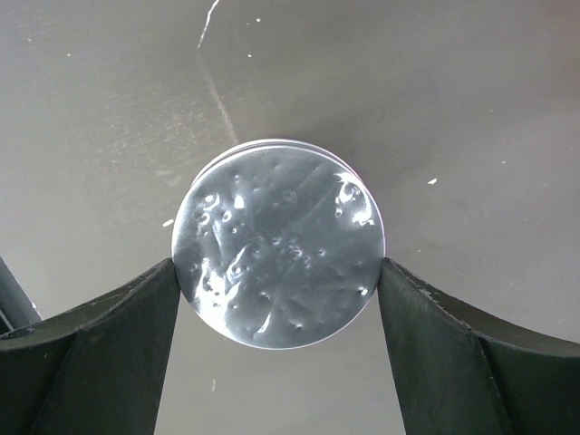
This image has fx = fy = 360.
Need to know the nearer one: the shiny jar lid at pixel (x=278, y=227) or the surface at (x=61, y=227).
That would be the shiny jar lid at pixel (x=278, y=227).
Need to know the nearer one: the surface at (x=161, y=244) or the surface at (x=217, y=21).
That would be the surface at (x=217, y=21).
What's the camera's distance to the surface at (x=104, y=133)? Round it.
About 0.23 meters.
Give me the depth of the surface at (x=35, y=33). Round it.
It's 0.21 meters away.
